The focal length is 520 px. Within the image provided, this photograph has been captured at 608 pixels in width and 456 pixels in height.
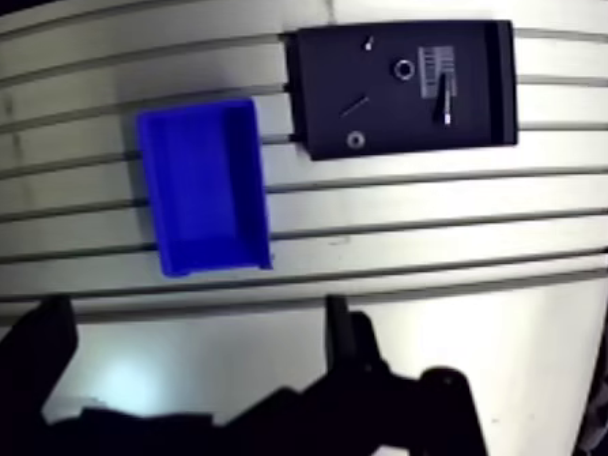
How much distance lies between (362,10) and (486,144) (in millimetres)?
179

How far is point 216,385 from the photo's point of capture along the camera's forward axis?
22.90 inches

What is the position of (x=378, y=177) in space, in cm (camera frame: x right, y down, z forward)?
(7.6, -5.1, 52.7)

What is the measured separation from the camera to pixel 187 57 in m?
0.48

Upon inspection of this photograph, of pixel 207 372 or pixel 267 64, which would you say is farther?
pixel 207 372

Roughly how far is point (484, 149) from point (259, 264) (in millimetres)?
260

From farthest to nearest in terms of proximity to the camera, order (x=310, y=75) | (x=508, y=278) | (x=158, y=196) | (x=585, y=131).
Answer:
(x=508, y=278), (x=585, y=131), (x=310, y=75), (x=158, y=196)

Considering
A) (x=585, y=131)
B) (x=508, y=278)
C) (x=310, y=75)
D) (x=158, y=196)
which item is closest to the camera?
(x=158, y=196)

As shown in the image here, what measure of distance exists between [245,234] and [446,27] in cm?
29.0

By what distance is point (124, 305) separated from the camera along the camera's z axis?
1.835 ft

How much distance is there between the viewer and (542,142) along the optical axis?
515 mm

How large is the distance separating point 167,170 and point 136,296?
0.15 metres

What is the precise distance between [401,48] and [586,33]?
0.716 ft

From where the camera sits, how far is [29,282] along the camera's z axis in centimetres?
54.5

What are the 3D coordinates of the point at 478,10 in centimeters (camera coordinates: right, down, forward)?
(17.5, -21.9, 47.1)

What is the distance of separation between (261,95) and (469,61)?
209 millimetres

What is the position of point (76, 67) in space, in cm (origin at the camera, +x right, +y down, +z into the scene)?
(-23.2, -16.7, 48.1)

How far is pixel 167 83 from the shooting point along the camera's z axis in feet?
1.59

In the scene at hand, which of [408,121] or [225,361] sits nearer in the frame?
[408,121]

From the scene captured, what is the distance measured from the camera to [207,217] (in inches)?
20.74

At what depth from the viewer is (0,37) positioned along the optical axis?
0.46 meters

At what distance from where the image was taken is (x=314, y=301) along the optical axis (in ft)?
1.84

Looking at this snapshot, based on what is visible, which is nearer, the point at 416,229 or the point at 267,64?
the point at 267,64
